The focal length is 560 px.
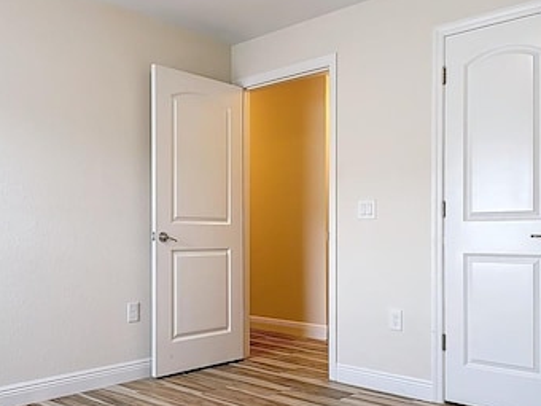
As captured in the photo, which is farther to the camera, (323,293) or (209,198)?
(323,293)

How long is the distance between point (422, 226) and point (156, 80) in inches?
75.4

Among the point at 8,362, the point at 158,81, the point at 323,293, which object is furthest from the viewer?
the point at 323,293

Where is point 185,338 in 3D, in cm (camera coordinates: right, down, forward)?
(-59, 93, 379)

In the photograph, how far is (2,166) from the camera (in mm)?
2989

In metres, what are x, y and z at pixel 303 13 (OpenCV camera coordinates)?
(0.21, -1.25, 3.79)

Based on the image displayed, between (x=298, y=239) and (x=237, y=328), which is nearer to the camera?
(x=237, y=328)

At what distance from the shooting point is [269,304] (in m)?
5.69

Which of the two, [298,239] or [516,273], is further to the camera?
[298,239]

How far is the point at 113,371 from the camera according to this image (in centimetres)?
346

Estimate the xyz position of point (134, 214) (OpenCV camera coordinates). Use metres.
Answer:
(-0.90, 0.08, 3.65)

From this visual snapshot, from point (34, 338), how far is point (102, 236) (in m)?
0.73

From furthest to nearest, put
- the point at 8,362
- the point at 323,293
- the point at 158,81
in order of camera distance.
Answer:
the point at 323,293 > the point at 158,81 > the point at 8,362

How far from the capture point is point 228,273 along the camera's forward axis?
162 inches

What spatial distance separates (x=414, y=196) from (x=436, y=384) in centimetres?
107

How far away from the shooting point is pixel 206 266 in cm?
396

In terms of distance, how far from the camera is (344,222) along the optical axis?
144 inches

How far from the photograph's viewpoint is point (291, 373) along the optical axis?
3.86 metres

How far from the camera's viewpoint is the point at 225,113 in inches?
163

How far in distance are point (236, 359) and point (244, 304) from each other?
0.41 m

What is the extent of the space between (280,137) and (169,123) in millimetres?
2056

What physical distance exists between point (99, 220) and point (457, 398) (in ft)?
7.65

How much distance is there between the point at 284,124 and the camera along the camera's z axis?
18.5 ft
